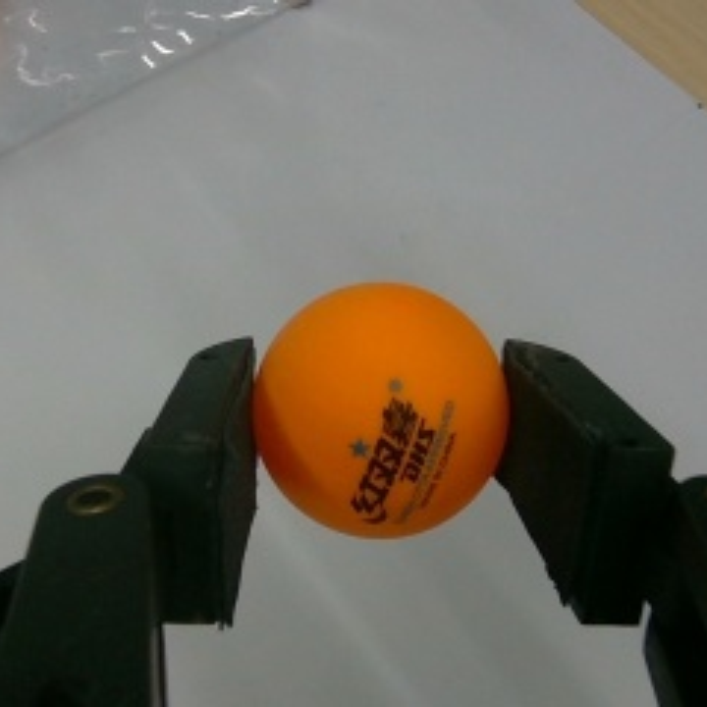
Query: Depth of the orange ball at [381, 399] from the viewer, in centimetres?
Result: It's about 7.4 cm away.
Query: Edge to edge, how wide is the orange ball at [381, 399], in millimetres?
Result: I'd put it at 34 mm.
